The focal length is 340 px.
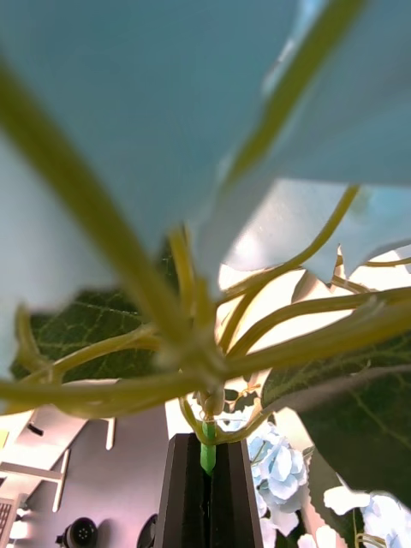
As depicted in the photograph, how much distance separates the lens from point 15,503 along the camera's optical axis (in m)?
4.11

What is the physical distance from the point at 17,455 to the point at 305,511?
426.1cm

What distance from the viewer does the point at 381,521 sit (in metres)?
0.26

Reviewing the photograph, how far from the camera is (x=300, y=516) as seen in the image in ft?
1.24

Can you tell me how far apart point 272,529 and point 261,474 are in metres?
0.06

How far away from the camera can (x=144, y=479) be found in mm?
2201

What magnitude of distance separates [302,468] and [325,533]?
0.493ft

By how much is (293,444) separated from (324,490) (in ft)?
0.45

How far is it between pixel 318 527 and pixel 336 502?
114mm

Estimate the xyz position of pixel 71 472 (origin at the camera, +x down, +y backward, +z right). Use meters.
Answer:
(2.011, -3.396, -1.321)

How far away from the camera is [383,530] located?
0.824ft

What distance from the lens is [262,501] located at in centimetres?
37.3

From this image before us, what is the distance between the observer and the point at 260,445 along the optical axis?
0.41m

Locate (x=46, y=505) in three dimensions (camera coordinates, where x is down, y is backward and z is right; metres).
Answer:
(2.483, -3.582, -1.663)

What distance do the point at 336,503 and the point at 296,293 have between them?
327 millimetres

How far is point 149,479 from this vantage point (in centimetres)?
215.0

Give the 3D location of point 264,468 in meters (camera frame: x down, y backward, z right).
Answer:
(0.228, -0.393, 0.074)

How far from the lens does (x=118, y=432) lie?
2892 mm
